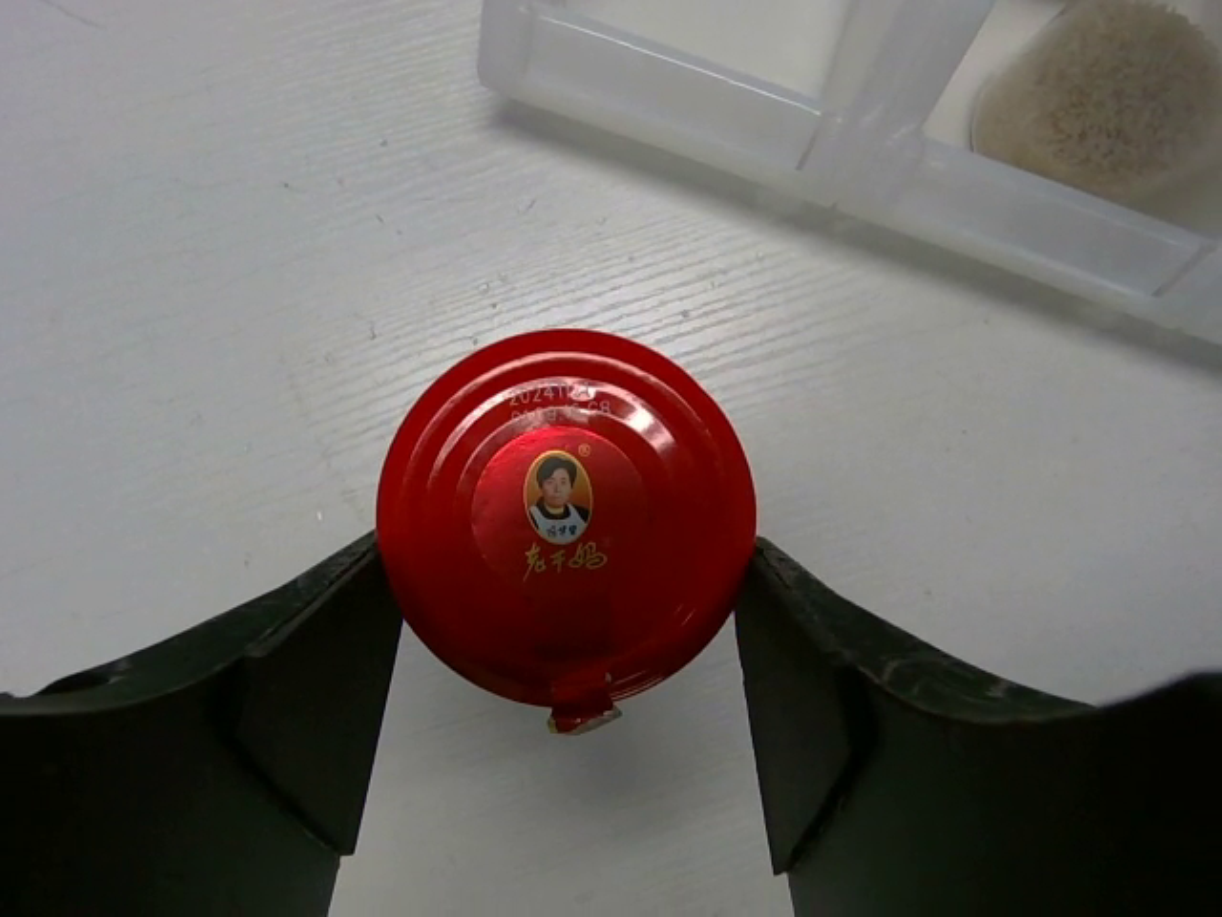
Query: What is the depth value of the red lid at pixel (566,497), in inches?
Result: 5.0 inches
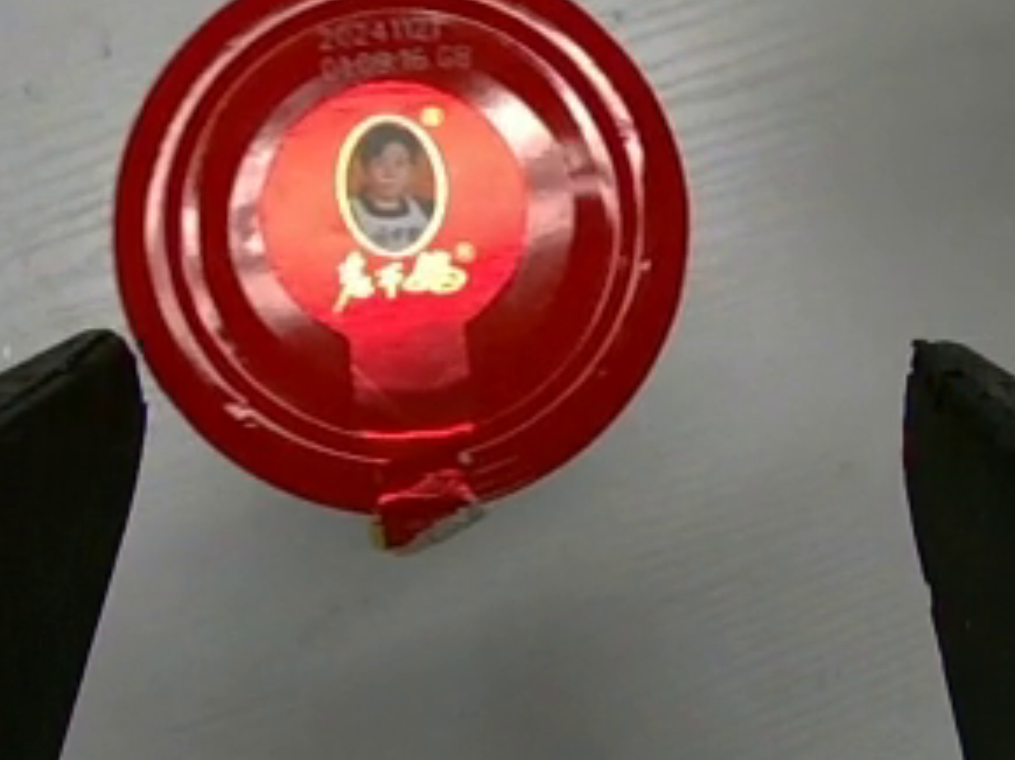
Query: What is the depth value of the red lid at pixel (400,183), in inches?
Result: 6.1 inches
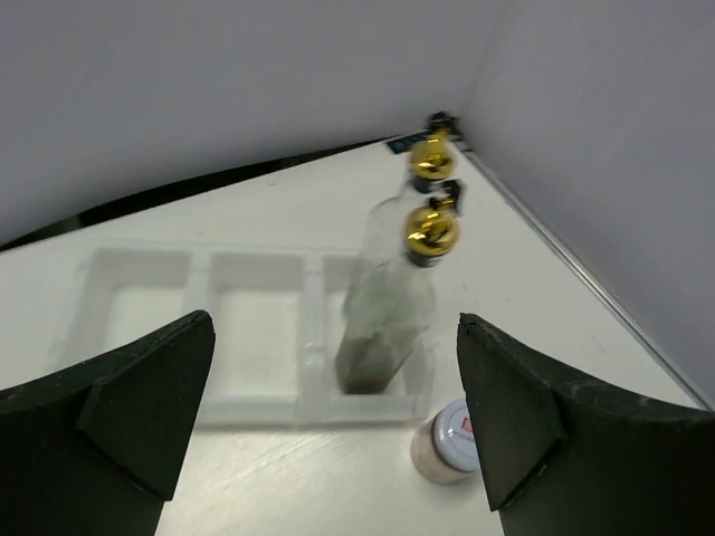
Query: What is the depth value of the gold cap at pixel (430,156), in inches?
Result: 12.5 inches
